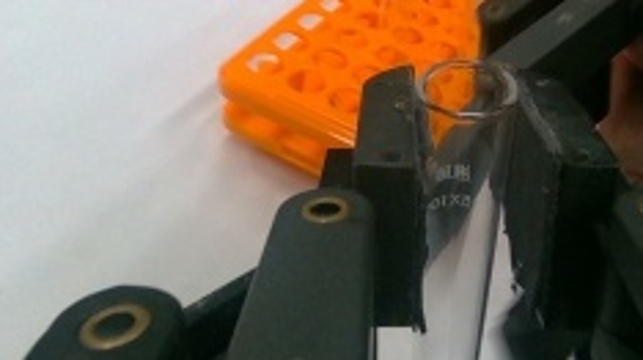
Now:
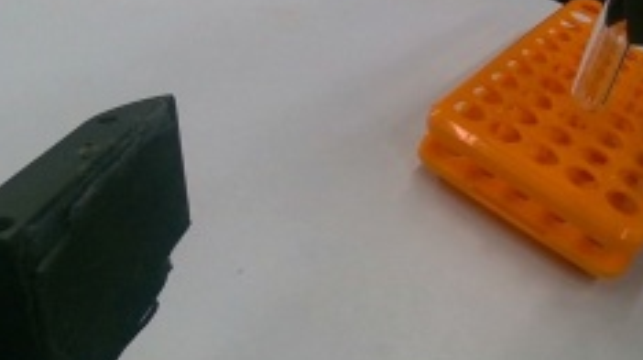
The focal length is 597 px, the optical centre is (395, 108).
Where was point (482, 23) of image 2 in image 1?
out of view
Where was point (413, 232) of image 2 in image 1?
[219, 209]
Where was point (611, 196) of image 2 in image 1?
hidden
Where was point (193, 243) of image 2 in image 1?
out of view
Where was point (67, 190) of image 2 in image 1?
on the gripper
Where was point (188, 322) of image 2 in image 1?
out of view
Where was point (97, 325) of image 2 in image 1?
on the gripper
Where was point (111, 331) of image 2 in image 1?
on the gripper
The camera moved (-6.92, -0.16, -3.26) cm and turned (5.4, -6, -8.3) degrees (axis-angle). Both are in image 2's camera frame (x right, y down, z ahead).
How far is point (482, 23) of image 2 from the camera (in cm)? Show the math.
Match in image 1: out of view, so can't triangulate
Depth ≈ 50.9 cm
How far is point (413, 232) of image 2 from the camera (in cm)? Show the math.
Match in image 1: (219, 209)
Lens distortion: small
Corrected for the turn = (219, 209) rotated by (-5.4, 6, 8.3) degrees = (266, 242)
Parallax in x = 266 − 413 = -147 px
Pixels from centre = 266 − 395 = -129 px
Depth = (focal length × move right − pixels from centre × move ahead) ÷ parallax = (597 × (-6.92) − (-129) × (-3.26)) ÷ (-147) = (-4131.24 − 420.54) ÷ (-147) = -4551.78 ÷ (-147) = 31.0 cm
